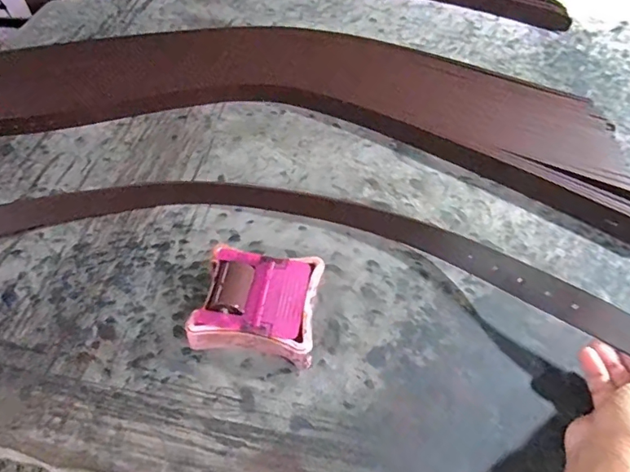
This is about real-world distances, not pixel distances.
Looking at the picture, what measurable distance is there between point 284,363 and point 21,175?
430 mm

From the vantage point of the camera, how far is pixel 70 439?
39.8 cm

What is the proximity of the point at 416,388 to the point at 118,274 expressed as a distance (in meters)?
0.32

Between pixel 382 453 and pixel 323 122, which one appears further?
pixel 323 122

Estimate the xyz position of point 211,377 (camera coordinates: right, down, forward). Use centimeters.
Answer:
(-9.7, 13.1, 44.2)

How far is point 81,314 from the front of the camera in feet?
1.55

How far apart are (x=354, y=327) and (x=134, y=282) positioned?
0.775 ft

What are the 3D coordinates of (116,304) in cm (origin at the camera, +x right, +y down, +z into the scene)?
(-20.8, 7.1, 48.2)

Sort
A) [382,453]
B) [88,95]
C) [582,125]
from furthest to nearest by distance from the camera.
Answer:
[88,95], [582,125], [382,453]

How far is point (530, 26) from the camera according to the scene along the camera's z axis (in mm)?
796

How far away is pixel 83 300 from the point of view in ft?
1.58

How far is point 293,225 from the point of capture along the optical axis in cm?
55.4

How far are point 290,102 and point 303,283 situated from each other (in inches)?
12.57

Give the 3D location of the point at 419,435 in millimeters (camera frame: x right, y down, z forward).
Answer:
(87, 169, 423)

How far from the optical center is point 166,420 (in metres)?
0.41

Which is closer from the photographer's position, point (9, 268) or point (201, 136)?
point (9, 268)

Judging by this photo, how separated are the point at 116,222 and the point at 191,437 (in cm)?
27.0

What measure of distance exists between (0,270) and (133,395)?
0.22 meters

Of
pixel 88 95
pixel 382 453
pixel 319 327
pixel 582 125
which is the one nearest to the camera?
pixel 382 453

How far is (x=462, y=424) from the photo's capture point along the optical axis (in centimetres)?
43.2

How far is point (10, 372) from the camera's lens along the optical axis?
431mm

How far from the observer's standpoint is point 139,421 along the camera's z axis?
0.41 m
